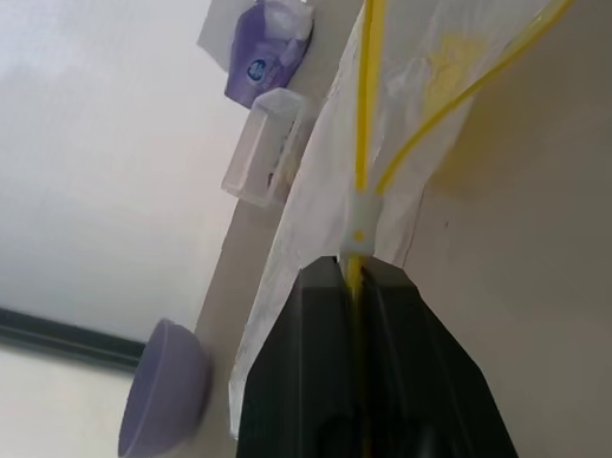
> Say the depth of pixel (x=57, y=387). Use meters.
Estimated at 0.736 m.
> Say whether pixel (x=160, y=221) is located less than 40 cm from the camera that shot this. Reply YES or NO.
NO
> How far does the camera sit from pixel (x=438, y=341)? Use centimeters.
It's 6.8 cm away.
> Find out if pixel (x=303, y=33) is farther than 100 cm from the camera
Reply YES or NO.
NO
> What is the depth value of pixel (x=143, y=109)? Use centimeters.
It's about 76.3 cm away.
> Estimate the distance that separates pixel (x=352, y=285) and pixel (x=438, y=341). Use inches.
Somewhere around 0.8 in.
